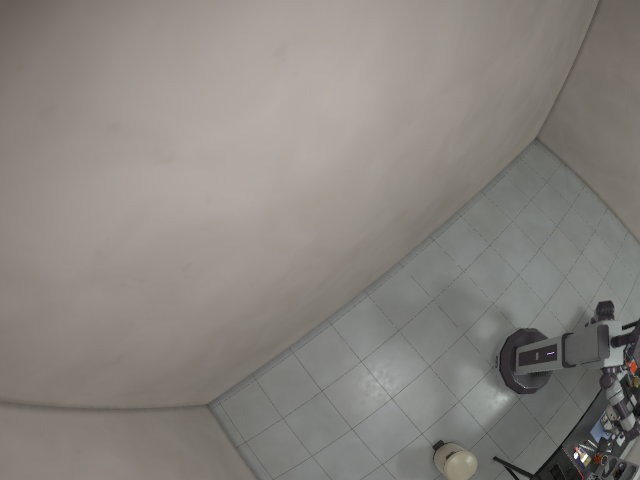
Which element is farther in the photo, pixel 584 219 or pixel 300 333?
pixel 584 219

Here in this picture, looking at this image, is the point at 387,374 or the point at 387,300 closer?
the point at 387,374

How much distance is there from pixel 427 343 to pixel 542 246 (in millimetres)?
1533

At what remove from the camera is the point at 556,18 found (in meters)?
1.183

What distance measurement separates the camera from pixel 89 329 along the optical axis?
0.782 meters

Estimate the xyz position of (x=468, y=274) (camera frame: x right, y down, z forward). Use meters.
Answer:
(1.312, 0.305, 2.575)

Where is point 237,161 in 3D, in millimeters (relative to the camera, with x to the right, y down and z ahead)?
(-202, -192, 741)

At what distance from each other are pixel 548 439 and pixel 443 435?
102.2cm

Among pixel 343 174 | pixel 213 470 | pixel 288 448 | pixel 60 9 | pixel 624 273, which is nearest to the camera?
pixel 60 9

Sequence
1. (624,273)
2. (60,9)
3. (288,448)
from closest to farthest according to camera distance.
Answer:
(60,9) < (288,448) < (624,273)

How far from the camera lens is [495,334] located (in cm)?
231.8

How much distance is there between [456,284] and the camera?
2554 mm

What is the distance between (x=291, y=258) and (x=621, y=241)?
370.6 cm

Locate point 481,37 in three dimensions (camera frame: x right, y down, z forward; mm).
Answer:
(629, -789, 944)

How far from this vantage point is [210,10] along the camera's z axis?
41.9 centimetres

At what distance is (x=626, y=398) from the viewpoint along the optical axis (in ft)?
4.115

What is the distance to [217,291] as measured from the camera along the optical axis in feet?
3.713

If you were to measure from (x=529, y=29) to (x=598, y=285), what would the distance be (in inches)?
102.94

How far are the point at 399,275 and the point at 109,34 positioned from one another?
2.605 m

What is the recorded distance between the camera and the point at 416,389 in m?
2.236

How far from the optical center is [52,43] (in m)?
0.283

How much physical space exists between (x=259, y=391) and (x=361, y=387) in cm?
83.4

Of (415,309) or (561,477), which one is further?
(415,309)
